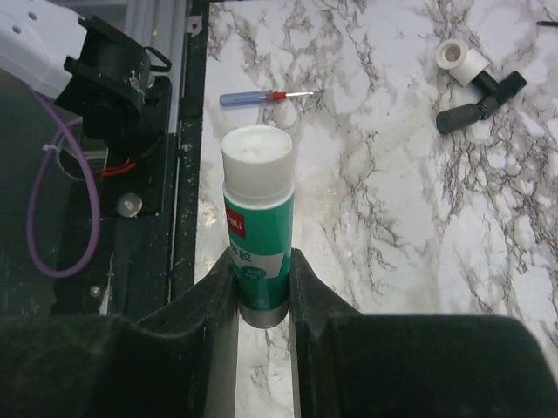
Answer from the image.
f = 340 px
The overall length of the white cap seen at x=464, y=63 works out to 58 mm.
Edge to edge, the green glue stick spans 18 mm.
